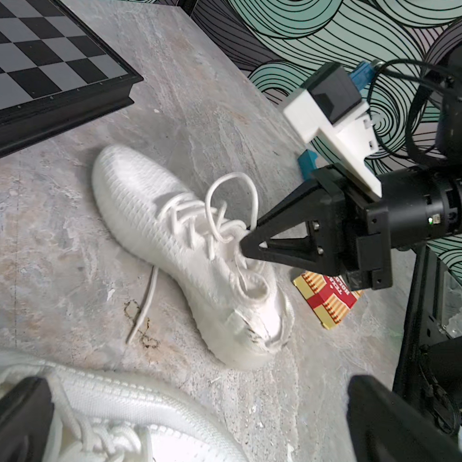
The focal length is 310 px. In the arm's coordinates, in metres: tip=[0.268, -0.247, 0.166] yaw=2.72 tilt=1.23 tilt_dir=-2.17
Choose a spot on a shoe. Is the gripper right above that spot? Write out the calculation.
Shoe: pixel (131, 434)
Where the gripper would land: (108, 442)
Gap right in the image ~ 0.014 m
Gap up in the image ~ 0.005 m
Image right, in the arm's axes = (cos(yaw), sin(yaw)) = (cos(2.72), sin(2.72)) = (-0.912, 0.409)
Image up, in the arm's axes = (-sin(yaw), cos(yaw)) = (-0.409, -0.912)
Move = gap right * image right + gap up * image up = 0.014 * (-0.912, 0.409) + 0.005 * (-0.409, -0.912) = (-0.015, 0.001) m
Goal = tip + move = (0.268, -0.247) + (-0.015, 0.001) = (0.253, -0.246) m
Length of the move = sqrt((-0.015)**2 + 0.001**2) = 0.015 m
Lined up (within 0.02 m)? 0.015 < 0.02, so yes
